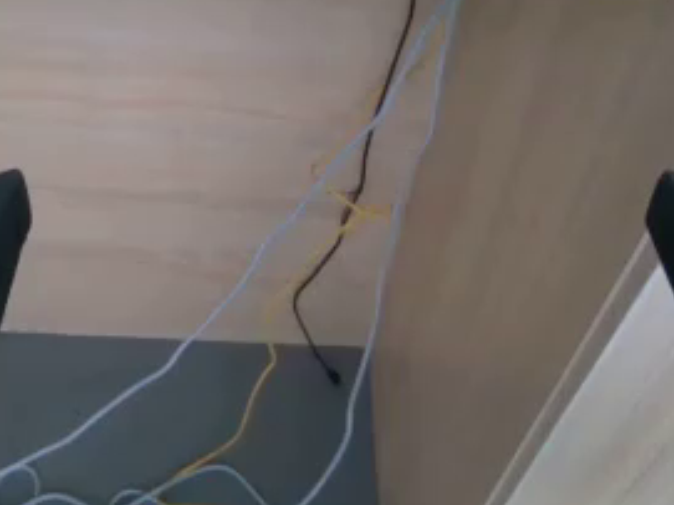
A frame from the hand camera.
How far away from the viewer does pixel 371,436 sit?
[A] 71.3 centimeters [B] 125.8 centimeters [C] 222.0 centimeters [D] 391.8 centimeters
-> B
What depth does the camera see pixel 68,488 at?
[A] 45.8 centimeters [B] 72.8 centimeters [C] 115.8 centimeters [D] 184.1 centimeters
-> C
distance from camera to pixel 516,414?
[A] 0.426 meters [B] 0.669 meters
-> B
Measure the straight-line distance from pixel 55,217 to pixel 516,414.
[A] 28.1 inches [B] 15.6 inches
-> A
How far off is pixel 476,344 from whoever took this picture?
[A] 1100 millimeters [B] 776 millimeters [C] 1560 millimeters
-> B
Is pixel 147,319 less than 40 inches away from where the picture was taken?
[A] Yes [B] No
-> B
